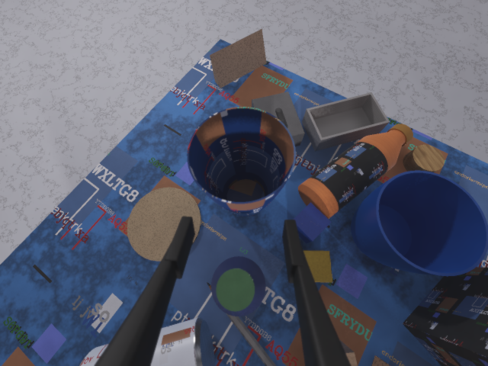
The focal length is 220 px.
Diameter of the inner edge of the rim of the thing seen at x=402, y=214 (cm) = 9.7 centimeters
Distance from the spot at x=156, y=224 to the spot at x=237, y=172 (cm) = 13.5 centimeters
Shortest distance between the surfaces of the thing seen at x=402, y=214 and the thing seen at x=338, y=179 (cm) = 0.9 centimeters
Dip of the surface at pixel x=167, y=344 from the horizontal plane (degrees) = 42°
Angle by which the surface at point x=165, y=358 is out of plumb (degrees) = 68°
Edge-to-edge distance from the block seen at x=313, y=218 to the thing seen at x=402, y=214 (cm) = 2.8 centimeters
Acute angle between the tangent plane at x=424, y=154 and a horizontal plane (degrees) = 0°
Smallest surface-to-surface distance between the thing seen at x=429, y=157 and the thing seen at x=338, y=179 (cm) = 1.3 centimeters
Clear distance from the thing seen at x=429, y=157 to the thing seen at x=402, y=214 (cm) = 5.9 centimeters
